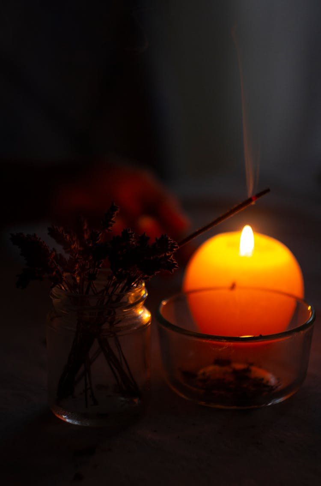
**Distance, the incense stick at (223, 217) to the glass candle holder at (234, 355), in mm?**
Estimated: 94 millimeters.

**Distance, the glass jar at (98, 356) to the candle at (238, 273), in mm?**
Estimated: 147 millimeters.

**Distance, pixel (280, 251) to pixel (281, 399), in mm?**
Estimated: 139 millimeters.

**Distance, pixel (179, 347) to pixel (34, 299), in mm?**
Estimated: 227 millimeters.

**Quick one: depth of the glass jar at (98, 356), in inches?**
Roughly 21.5 inches.

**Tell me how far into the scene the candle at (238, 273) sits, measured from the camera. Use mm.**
I'd say 637 millimeters.

